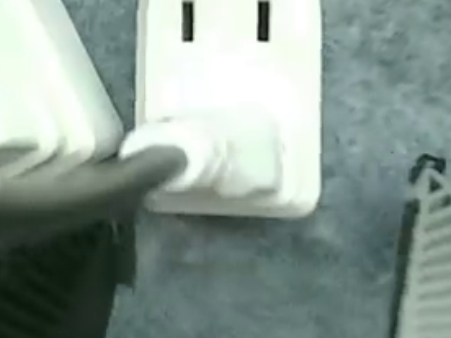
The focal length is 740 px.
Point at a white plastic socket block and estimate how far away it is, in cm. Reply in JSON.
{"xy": [229, 10], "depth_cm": 11.4}
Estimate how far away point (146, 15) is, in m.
0.118
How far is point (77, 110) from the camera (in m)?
0.121
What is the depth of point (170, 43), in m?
0.116
